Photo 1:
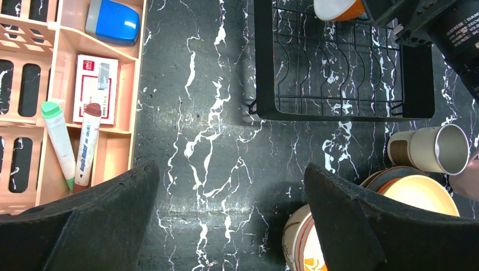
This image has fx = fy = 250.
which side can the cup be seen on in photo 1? right
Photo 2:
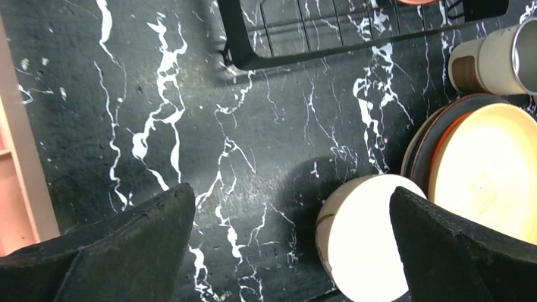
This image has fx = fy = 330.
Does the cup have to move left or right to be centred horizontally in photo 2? left
